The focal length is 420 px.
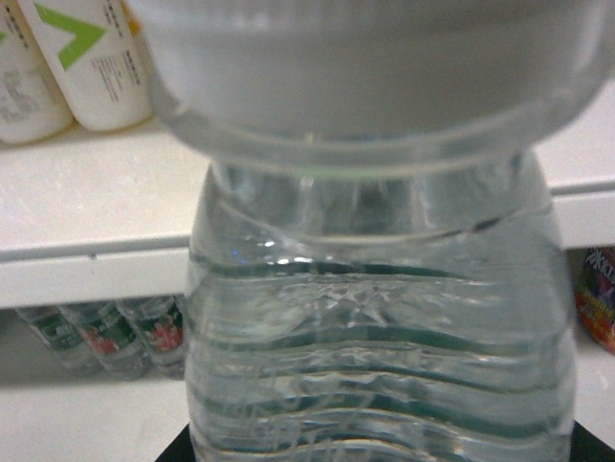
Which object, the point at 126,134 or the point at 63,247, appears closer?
the point at 63,247

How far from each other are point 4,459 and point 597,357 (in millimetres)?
645

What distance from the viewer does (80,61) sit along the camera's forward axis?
0.313 m

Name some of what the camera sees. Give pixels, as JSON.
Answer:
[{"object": "clear ribbed plastic water bottle", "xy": [379, 368]}]

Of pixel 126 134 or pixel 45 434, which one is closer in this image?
pixel 126 134

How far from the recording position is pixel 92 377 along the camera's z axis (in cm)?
52.1

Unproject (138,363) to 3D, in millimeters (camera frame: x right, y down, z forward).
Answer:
(-199, 156, 492)

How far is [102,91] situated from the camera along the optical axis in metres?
0.328

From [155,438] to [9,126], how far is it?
13.17 inches

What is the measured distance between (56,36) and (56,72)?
3.2 centimetres

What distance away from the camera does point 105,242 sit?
0.227m

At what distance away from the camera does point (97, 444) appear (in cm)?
45.2

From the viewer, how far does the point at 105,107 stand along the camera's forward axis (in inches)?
13.23

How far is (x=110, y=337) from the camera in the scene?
0.457 m

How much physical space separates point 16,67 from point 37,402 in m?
0.394

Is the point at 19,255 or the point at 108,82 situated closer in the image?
the point at 19,255

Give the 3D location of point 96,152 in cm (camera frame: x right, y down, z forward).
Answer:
(-16.0, -6.0, 32.2)

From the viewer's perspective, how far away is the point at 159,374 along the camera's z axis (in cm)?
50.8
